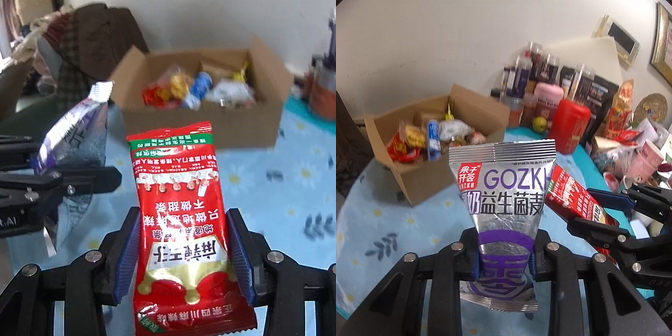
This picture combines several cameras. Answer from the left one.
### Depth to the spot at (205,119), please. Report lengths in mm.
289 mm from the camera.

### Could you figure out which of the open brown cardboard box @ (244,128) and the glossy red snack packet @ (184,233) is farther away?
The open brown cardboard box, it's more distant.

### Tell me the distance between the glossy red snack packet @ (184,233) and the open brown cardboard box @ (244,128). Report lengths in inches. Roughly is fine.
Roughly 9 in in a straight line.

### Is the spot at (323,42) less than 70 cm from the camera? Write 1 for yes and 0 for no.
1

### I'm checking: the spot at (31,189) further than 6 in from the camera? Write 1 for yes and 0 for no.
0

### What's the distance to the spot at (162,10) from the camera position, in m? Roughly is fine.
I'd say 0.85 m.

